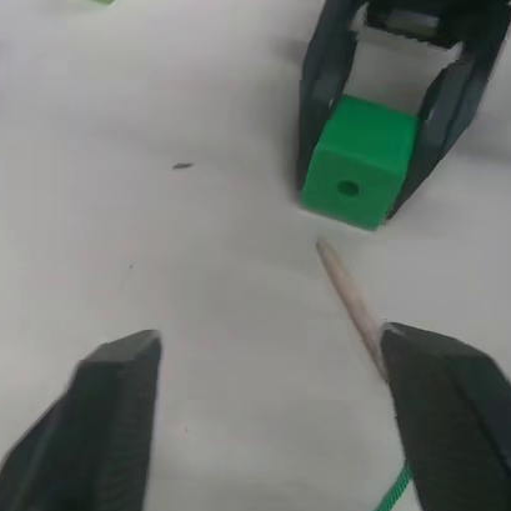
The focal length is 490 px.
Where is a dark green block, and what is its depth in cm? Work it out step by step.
Location: (361, 155)
Edges: (341, 219), (379, 105)
Apparent span = √((379 − 341)² + (219 − 105)²) = 120 px
Actual span ≈ 3.9 cm
Depth = focal length × actual span / apparent span = 490 × 3.9 / 120 = 15.9 cm
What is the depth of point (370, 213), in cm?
16.4
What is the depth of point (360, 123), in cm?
15.8
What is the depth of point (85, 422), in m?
0.065
